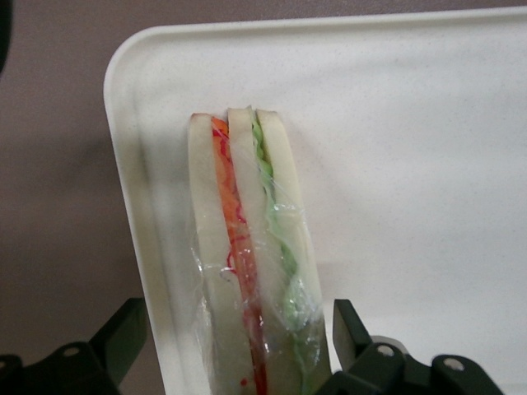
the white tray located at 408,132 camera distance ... 0.17 m
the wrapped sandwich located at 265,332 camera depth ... 0.13 m
